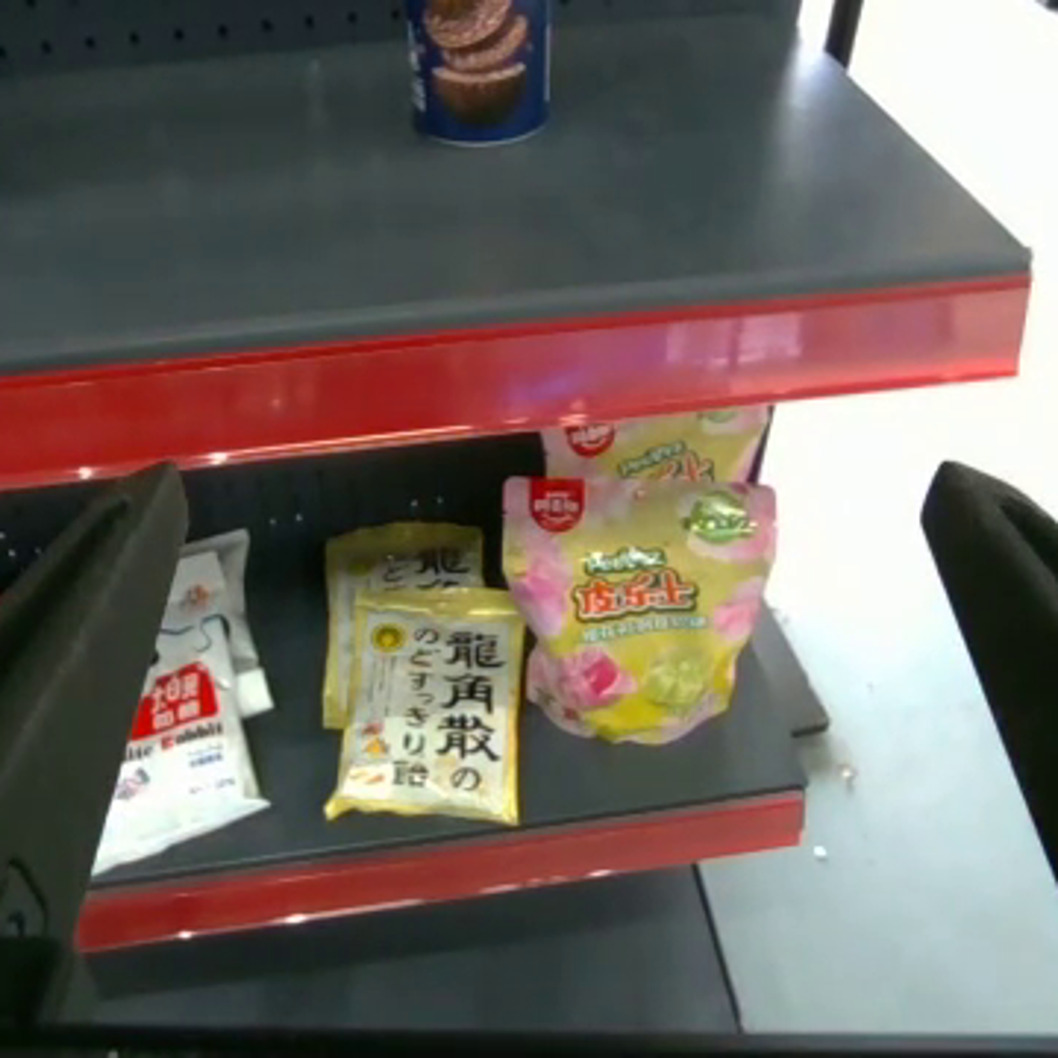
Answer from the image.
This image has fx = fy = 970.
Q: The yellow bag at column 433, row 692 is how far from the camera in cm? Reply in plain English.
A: Its depth is about 71.1 cm.
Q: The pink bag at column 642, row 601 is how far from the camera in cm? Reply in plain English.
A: Its depth is about 63.4 cm.
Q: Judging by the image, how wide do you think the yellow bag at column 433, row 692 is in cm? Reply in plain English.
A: 12.2 cm or so.
